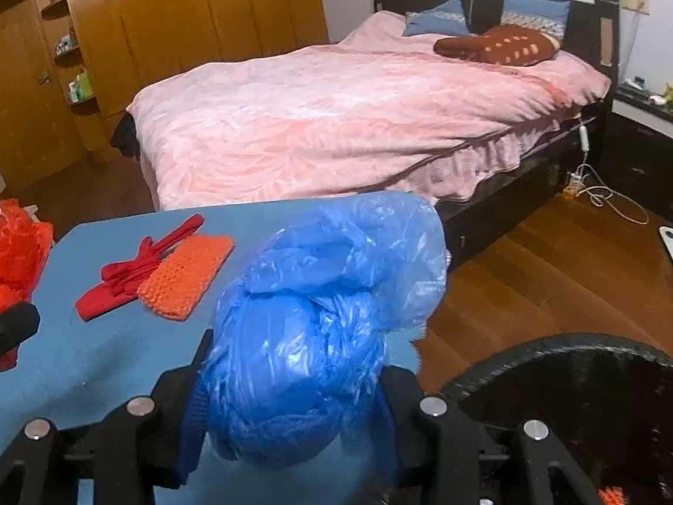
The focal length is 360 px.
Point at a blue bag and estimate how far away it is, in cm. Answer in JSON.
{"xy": [293, 365], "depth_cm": 8.1}
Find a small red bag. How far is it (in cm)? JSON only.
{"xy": [18, 244], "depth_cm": 14.9}
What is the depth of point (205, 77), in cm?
156.5
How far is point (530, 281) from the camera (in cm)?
89.7
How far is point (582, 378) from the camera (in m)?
0.201
